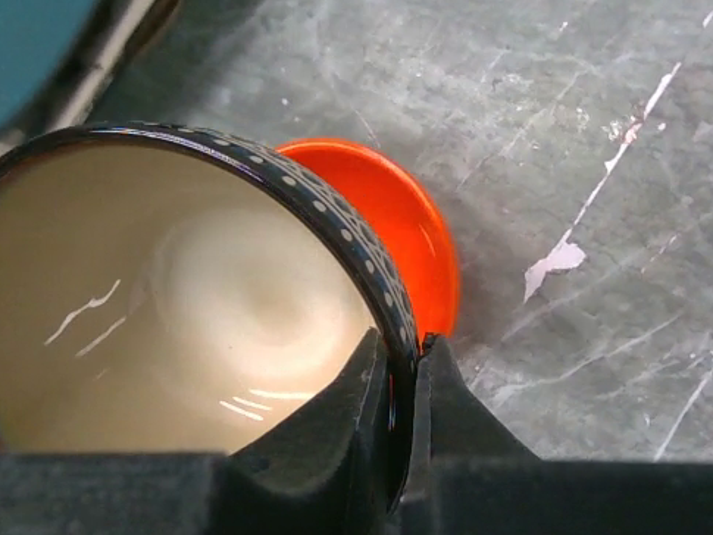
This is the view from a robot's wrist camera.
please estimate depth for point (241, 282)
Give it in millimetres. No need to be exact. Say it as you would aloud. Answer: One hundred sixty-six millimetres
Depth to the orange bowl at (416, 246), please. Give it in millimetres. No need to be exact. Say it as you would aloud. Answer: Two hundred forty-seven millimetres
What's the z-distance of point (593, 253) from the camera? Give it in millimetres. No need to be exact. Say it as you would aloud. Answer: Two hundred fifty-nine millimetres
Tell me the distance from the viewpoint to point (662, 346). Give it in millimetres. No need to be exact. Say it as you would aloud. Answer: Two hundred fifty millimetres
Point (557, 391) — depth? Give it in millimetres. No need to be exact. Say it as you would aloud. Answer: Two hundred seventy millimetres
